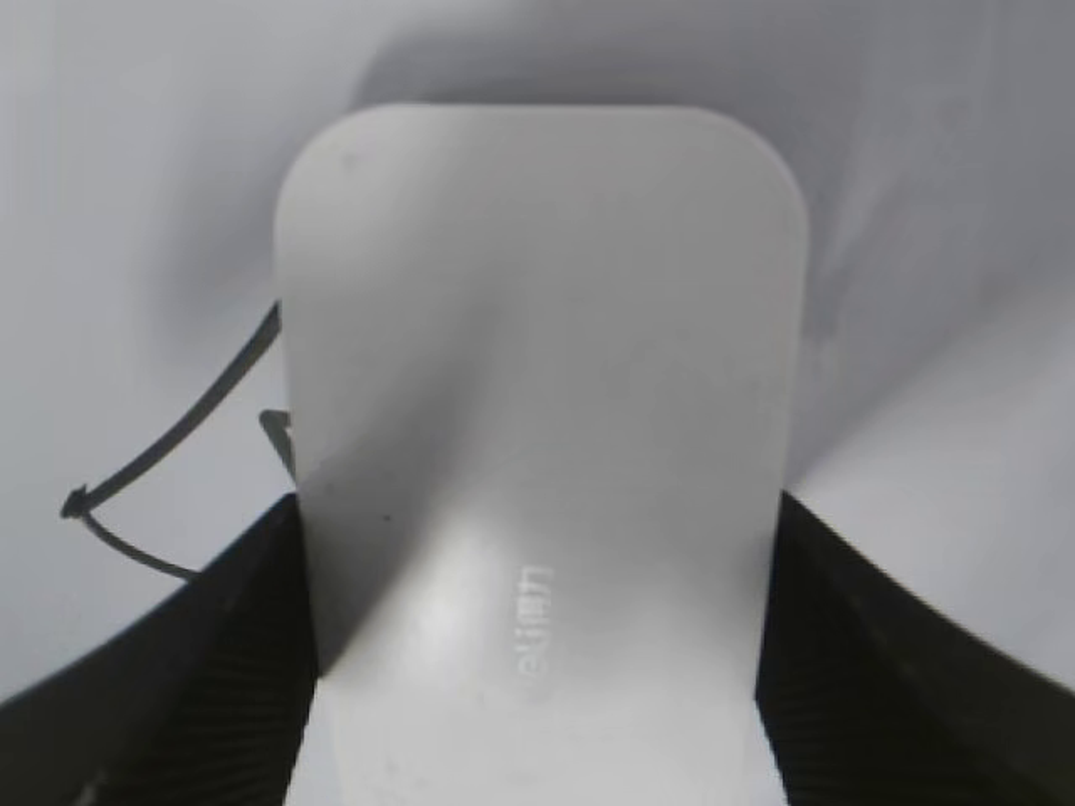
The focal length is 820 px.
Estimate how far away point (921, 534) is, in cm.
14.9
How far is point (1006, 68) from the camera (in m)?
0.119
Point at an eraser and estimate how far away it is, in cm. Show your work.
Position in the image: (540, 422)
Opposite edges: (296, 455), (783, 455)
Apparent size = 783 - 296 = 487 px
True size ~ 6.0 cm
Depth = focal length * true size / apparent size = 820 * 6.0 / 487 = 10.1 cm
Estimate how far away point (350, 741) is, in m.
0.115
